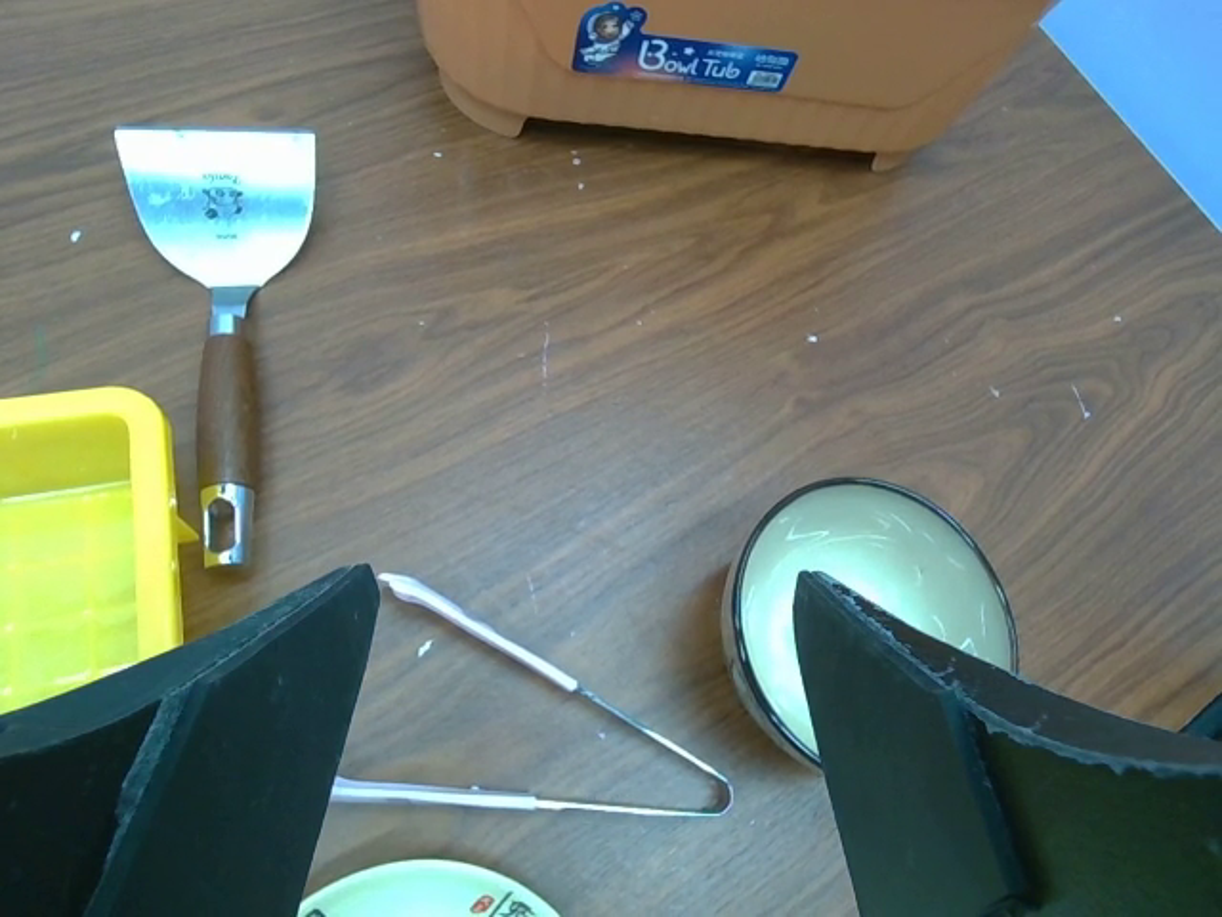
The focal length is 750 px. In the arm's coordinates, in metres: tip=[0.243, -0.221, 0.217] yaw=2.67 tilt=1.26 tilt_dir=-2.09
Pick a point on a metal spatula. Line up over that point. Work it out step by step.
Metal spatula: pixel (222, 199)
Spot straight below the gripper: (518, 701)
Error right in the picture: about -0.165 m
Error up in the picture: about 0.233 m
Picture right, in the arm's axes = (cos(yaw), sin(yaw)) = (cos(2.67), sin(2.67)) = (-0.891, 0.454)
Picture up, in the arm's axes = (-sin(yaw), cos(yaw)) = (-0.454, -0.891)
Move = error right * picture right + error up * picture up = -0.165 * (-0.891, 0.454) + 0.233 * (-0.454, -0.891) = (0.041, -0.283) m
Goal = tip + move = (0.243, -0.221) + (0.041, -0.283) = (0.284, -0.504) m
Length of the move = sqrt(0.041^2 + (-0.283)^2) = 0.286 m
Already lined up (within 0.02 m)? 0.286 >= 0.02, so no
